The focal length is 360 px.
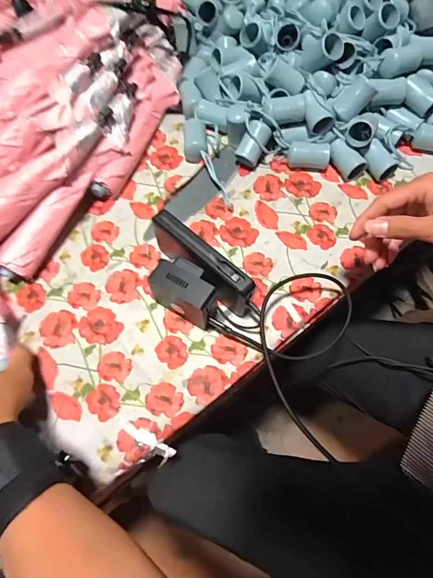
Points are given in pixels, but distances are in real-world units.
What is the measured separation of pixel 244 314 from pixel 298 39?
1.452 ft

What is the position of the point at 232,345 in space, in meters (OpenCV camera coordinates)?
(0.020, 0.071, 0.449)

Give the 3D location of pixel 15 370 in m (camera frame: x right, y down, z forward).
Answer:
(-0.213, 0.087, 0.383)

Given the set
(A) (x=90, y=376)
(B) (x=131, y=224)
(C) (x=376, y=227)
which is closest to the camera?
(C) (x=376, y=227)

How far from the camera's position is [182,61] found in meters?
0.642

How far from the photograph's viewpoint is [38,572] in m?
0.228

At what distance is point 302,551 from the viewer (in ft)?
1.289

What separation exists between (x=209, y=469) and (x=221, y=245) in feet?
0.953

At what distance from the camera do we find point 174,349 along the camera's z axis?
446 millimetres

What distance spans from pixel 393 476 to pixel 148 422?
30.8 cm

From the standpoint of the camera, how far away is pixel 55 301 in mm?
471

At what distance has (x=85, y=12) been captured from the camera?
0.528 meters

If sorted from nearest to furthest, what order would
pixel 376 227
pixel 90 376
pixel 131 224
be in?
pixel 376 227 → pixel 90 376 → pixel 131 224

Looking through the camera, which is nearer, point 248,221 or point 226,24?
point 248,221

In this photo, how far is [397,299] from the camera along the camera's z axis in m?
1.250

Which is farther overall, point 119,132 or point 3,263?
point 119,132

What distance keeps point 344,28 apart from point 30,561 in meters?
0.722

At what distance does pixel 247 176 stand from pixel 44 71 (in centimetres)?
31.5

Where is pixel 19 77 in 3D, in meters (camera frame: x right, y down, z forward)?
(-0.265, -0.284, 0.486)

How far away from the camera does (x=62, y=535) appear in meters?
0.241

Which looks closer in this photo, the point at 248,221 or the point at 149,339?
the point at 149,339

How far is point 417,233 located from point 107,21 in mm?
532

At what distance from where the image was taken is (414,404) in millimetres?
487
